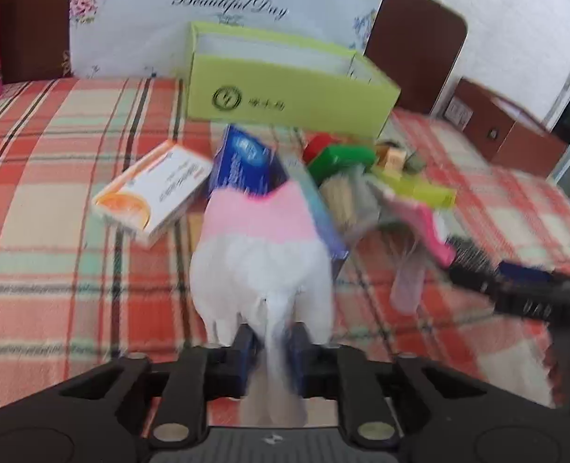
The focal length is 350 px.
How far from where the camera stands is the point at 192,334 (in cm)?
22.6

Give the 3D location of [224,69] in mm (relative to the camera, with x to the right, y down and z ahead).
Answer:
(-68, -186, 364)

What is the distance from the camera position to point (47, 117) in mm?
344

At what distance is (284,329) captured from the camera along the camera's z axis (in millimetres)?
130

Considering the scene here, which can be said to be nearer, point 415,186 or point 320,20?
point 415,186

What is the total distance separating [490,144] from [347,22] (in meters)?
0.360

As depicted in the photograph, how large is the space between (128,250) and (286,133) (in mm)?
264

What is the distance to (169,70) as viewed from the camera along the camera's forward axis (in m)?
0.491

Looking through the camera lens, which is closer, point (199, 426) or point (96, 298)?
point (199, 426)

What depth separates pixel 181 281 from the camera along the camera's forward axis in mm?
254

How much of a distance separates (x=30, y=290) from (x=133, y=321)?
0.287 ft

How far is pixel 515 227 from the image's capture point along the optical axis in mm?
478

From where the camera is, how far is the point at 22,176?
272 mm

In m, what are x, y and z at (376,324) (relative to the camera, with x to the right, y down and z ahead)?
(0.077, 0.077, 0.275)

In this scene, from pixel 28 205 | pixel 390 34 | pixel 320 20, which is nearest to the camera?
pixel 28 205

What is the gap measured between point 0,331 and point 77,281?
0.074m

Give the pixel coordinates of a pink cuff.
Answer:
(263, 252)

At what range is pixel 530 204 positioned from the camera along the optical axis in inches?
22.11
